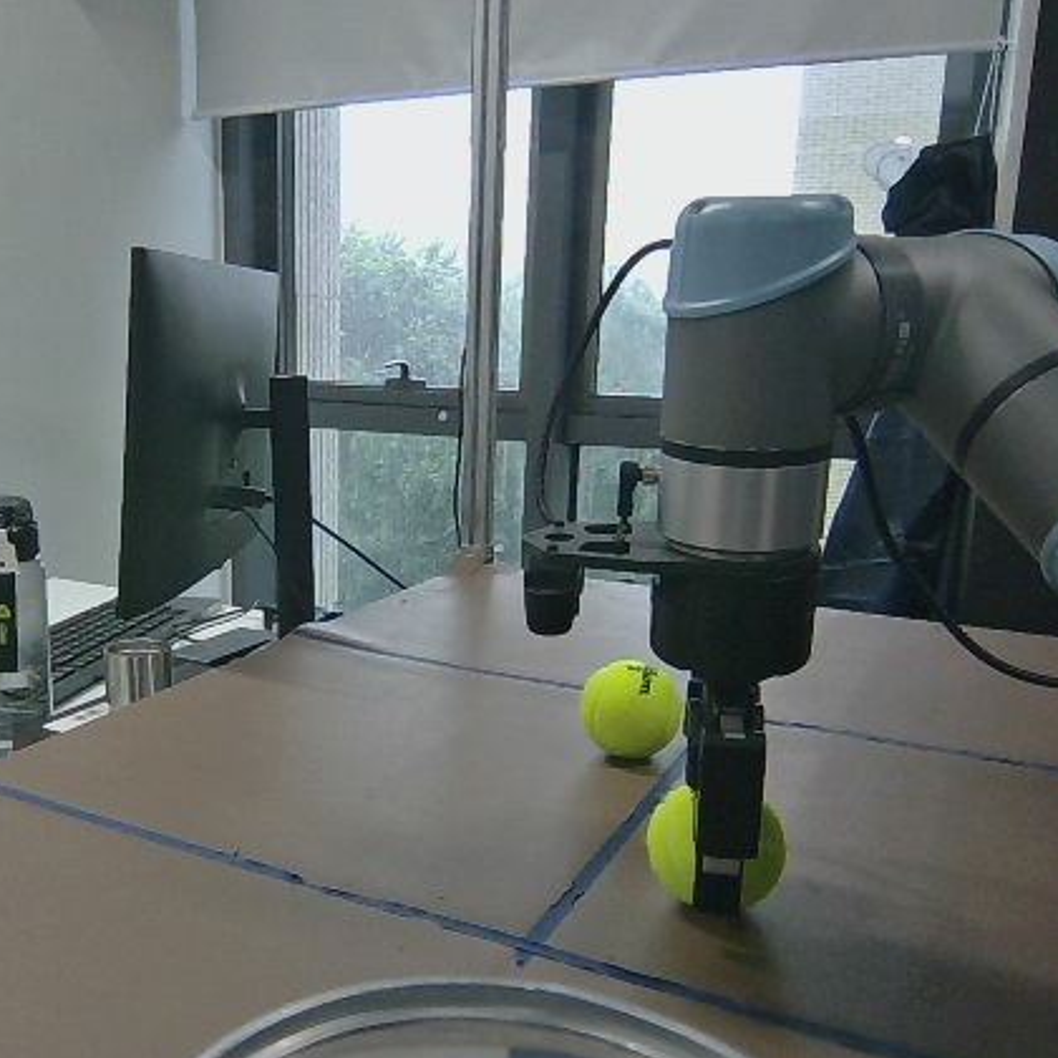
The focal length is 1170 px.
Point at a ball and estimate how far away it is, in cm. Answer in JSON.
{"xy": [628, 699], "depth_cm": 77.9}
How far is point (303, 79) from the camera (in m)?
2.70
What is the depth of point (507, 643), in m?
1.09
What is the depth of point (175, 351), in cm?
105.0
